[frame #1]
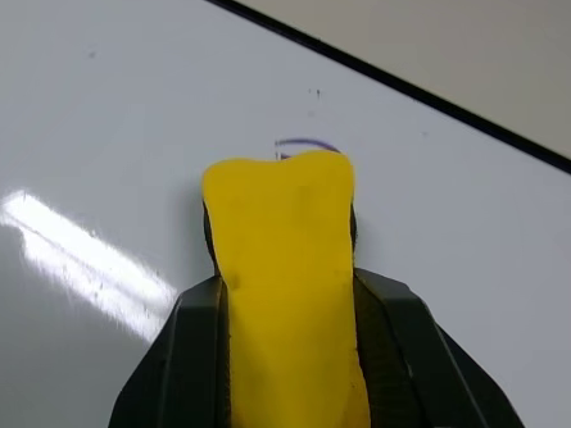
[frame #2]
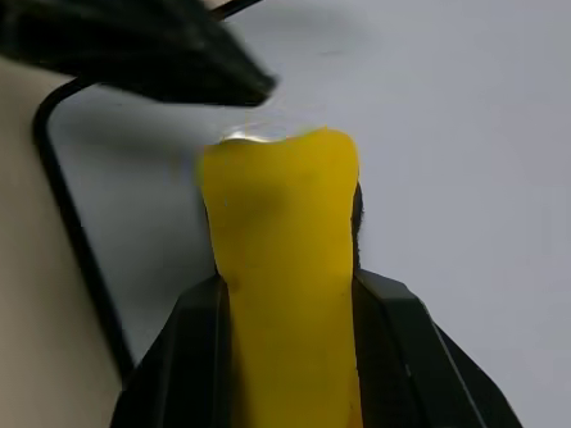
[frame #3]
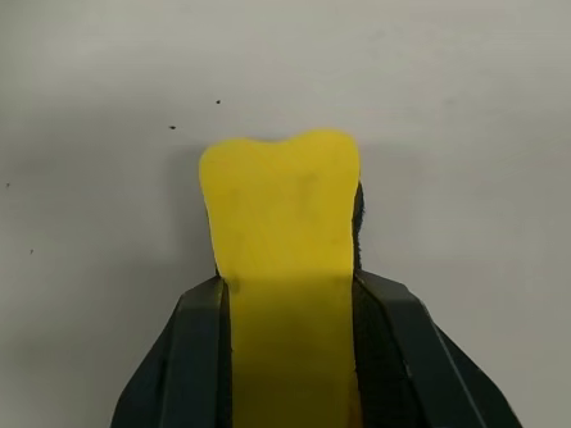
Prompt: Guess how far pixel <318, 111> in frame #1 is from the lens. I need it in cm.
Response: 14.1 centimetres

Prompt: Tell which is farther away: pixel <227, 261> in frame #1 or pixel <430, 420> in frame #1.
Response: Pixel <227, 261> in frame #1

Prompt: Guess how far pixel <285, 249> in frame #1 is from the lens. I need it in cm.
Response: 10.2 centimetres

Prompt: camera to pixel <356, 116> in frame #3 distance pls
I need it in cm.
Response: 12.6 centimetres

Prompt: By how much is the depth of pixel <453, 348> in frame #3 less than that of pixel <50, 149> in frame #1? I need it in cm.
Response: 5.7 centimetres

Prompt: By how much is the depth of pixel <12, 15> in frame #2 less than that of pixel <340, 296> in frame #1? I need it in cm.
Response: 2.9 centimetres

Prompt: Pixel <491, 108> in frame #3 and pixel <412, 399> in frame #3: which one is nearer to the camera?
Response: Pixel <412, 399> in frame #3

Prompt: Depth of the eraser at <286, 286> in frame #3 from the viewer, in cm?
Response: 9.2 centimetres

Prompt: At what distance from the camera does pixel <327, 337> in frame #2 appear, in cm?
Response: 9.3 centimetres

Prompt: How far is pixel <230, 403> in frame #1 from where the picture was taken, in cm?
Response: 8.5 centimetres

